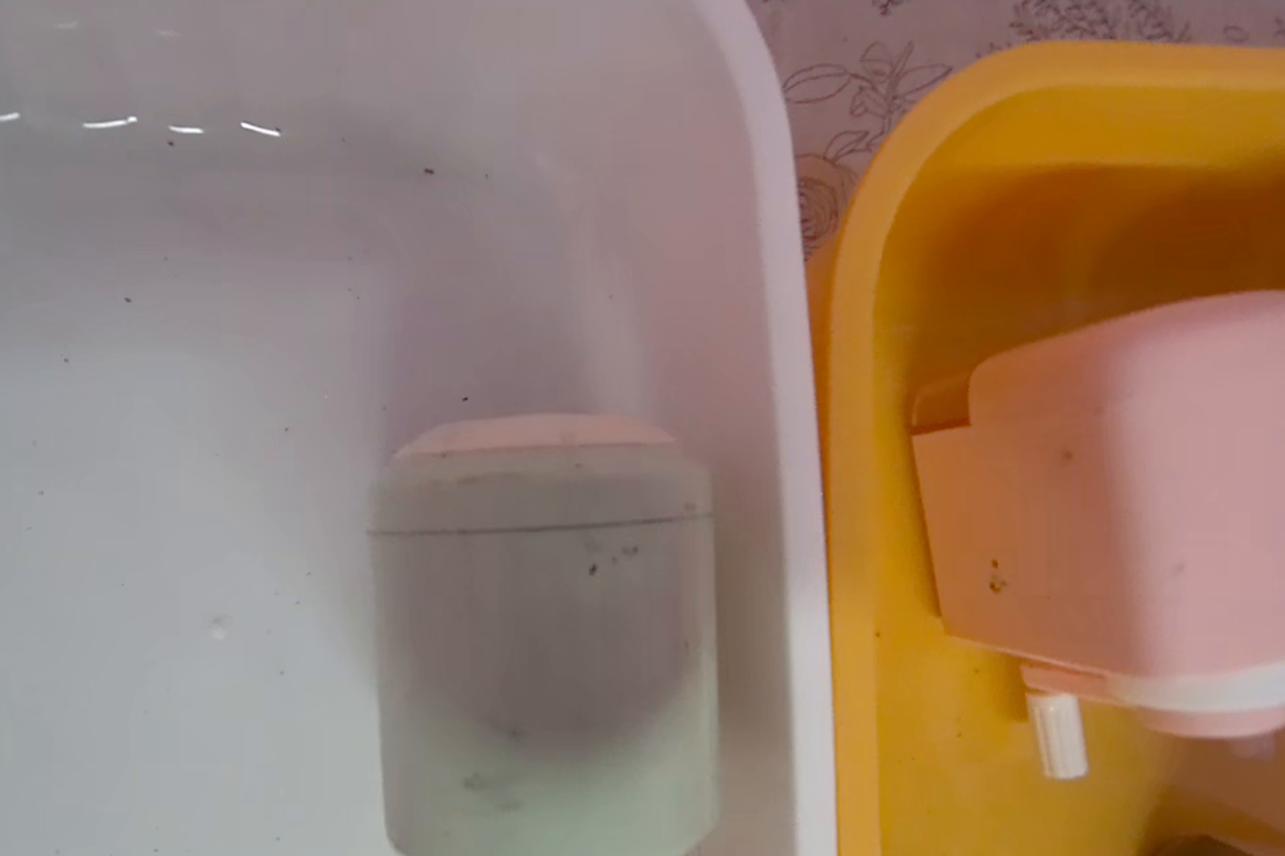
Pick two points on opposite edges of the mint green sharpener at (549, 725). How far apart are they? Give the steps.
True size ≈ 4.9 cm
Edges: (380, 732), (718, 720)
Size in pixels = √((718 − 380)² + (732 − 720)²) = 338 px
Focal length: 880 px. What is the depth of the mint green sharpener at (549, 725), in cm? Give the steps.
Distance = focal length × true size / size in pixels = 880 × 4.9 / 338 = 12.8 cm
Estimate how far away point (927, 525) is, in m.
0.22
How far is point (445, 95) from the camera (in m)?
0.19
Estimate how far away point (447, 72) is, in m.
0.18
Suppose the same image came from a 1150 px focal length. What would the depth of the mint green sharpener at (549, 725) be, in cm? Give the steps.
Distance = focal length × true size / size in pixels = 1150 × 4.9 / 338 = 16.7 cm
